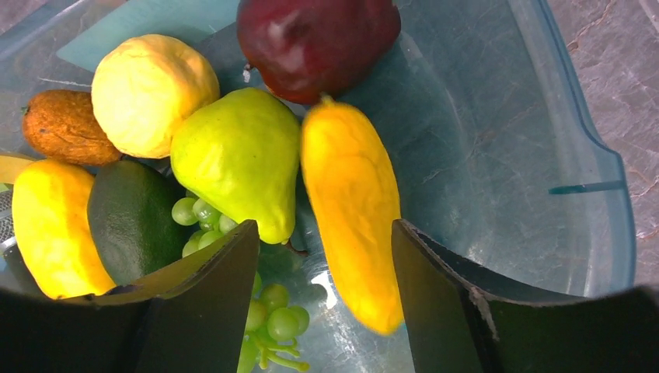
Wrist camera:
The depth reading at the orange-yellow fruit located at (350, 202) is 16 cm.
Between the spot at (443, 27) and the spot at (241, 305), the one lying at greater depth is the spot at (443, 27).
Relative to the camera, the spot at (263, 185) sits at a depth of 17 cm.
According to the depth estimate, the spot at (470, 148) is 21 cm from the camera.
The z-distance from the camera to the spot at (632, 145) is 19 cm.
